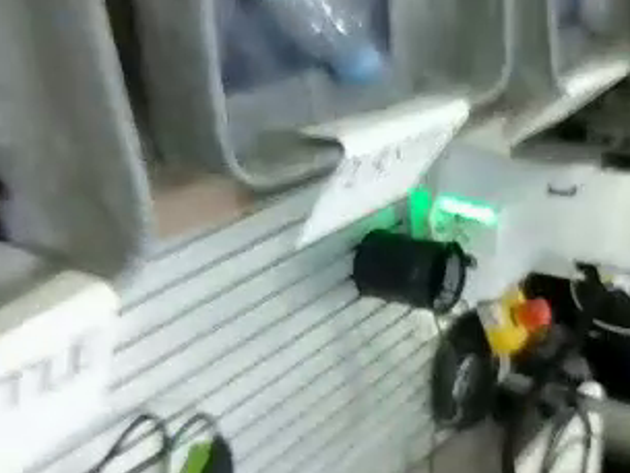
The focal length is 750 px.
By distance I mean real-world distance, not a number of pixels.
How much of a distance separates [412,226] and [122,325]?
15.59 inches

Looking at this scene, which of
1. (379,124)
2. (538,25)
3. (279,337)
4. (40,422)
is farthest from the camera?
(279,337)

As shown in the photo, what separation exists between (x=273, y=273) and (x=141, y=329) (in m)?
0.16

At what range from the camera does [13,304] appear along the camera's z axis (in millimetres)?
299

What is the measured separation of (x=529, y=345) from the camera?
3.525ft

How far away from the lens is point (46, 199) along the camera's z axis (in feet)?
1.17

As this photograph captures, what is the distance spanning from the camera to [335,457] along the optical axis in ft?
2.82

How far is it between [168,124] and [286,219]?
357 mm

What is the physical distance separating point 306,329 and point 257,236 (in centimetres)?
13.0

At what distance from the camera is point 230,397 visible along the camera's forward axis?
2.363ft

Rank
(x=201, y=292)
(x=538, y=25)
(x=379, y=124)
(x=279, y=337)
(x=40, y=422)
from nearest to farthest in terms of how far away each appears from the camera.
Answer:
(x=40, y=422) → (x=379, y=124) → (x=538, y=25) → (x=201, y=292) → (x=279, y=337)

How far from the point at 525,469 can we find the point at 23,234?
2.903ft

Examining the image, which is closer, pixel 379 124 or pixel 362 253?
pixel 379 124

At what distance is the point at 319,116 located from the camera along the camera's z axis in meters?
0.52

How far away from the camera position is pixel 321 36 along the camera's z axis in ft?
1.61

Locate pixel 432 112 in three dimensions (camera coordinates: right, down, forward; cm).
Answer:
(7.8, -8.3, 49.3)

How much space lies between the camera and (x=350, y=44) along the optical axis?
50.6cm

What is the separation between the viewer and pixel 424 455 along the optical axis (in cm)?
100.8

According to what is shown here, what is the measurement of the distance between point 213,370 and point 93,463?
0.15m

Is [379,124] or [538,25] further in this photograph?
[538,25]

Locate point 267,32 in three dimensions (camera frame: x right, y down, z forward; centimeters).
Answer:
(-3.3, -13.6, 48.7)

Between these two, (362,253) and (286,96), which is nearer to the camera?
(286,96)

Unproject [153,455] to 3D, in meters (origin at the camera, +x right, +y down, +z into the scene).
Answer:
(-0.149, 0.197, 0.654)
